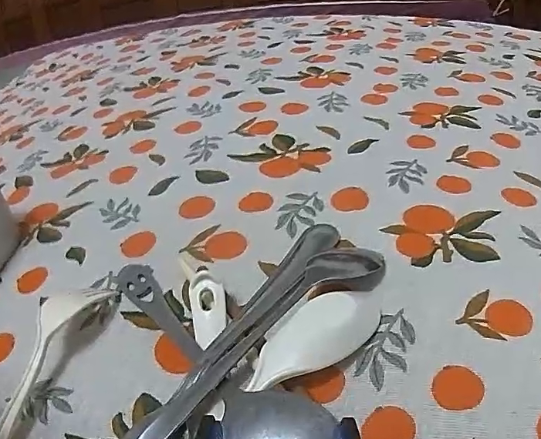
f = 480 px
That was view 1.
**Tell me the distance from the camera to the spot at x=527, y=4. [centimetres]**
70.5 centimetres

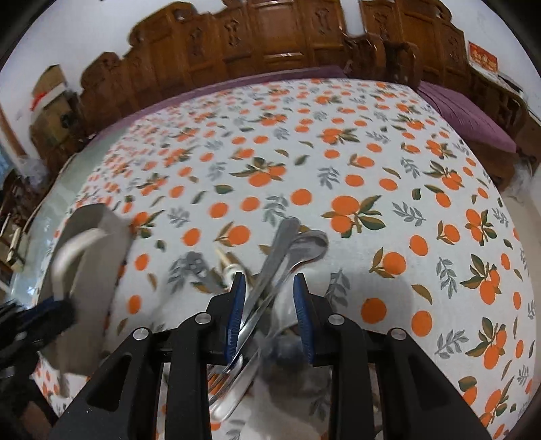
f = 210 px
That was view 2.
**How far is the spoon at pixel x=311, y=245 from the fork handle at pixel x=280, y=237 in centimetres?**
2.9 centimetres

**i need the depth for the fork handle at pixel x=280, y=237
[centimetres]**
18.5 centimetres

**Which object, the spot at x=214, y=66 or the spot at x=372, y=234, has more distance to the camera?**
the spot at x=214, y=66

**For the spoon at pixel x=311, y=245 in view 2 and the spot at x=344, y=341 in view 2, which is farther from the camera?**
the spoon at pixel x=311, y=245 in view 2

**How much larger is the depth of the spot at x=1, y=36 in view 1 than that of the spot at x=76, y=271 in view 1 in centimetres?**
122.8 centimetres

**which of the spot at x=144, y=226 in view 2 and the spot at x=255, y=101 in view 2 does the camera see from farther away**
the spot at x=255, y=101 in view 2

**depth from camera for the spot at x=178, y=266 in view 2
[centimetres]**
18.7 centimetres

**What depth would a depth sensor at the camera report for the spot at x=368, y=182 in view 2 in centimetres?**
20.3 centimetres

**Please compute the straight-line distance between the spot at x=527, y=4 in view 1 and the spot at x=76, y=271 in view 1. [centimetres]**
84.1 centimetres

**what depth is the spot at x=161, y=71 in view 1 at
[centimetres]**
49.8 centimetres

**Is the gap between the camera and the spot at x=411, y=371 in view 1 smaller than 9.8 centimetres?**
no

